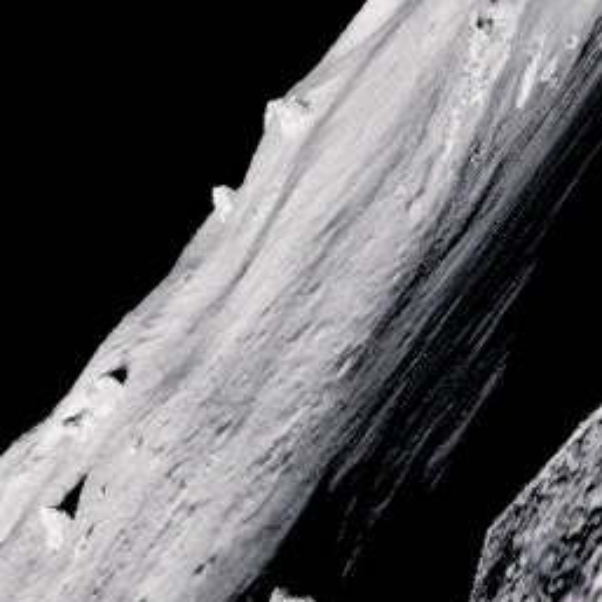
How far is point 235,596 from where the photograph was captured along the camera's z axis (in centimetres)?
1881

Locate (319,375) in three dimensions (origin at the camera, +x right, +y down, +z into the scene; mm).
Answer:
(840, 3043, 29979)

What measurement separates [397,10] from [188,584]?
228 feet

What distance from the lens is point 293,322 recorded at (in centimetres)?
3884

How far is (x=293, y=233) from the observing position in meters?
52.1

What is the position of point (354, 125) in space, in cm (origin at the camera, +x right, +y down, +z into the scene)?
(412, -1121, 5411)

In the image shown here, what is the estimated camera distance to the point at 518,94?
77.2 feet

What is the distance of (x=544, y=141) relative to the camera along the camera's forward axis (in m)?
18.4

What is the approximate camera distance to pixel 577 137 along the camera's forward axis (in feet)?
41.7

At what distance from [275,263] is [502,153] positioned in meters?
29.4

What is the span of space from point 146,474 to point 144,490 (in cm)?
202

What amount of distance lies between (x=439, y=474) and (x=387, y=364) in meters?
13.6

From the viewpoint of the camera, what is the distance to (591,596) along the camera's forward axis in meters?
1.52

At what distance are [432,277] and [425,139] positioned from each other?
12976 millimetres

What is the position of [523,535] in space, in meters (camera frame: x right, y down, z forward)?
(0.66, 0.69, 2.08)

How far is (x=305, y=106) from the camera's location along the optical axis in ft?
245

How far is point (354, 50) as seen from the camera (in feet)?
264
